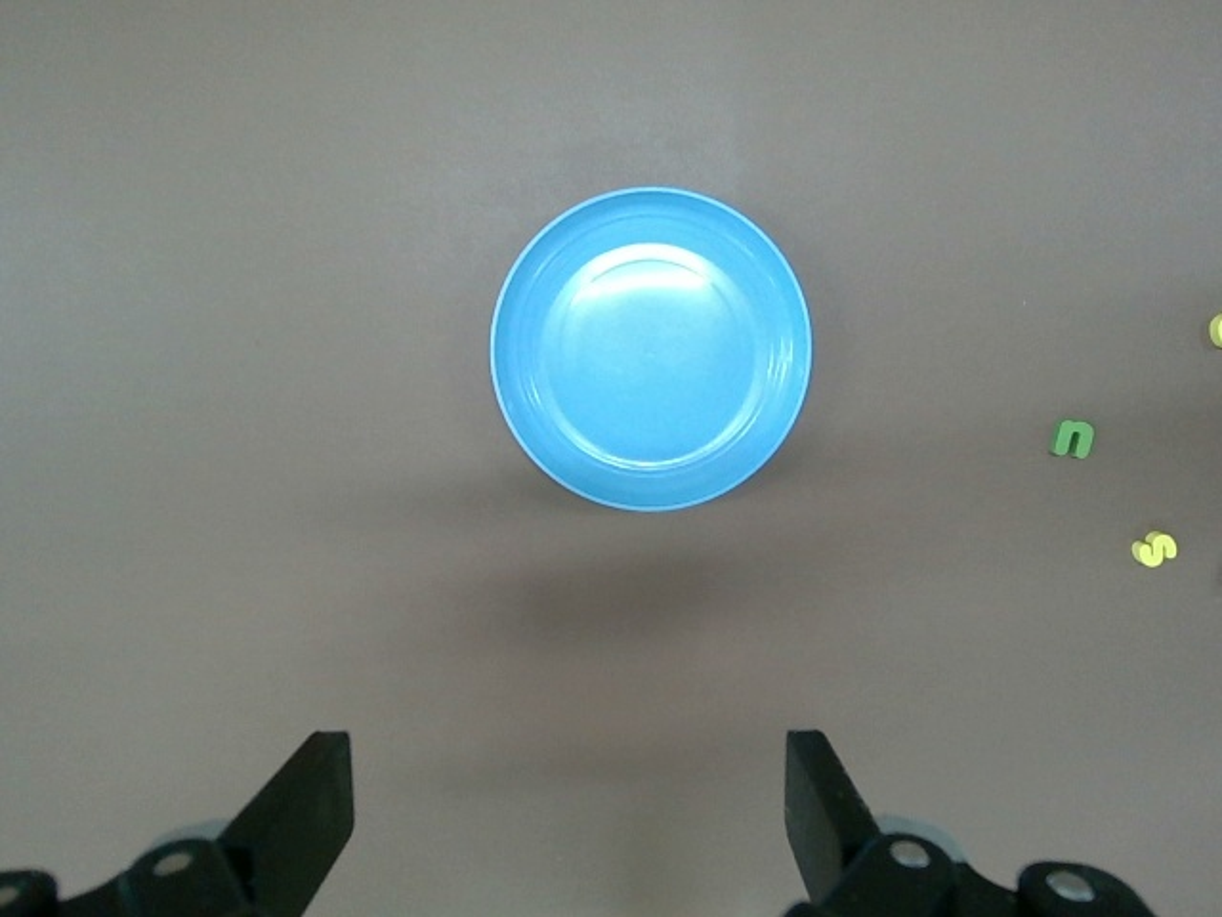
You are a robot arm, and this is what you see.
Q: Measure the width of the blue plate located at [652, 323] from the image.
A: Approximately 0.196 m.
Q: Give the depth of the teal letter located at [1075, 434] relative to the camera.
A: Approximately 0.490 m.
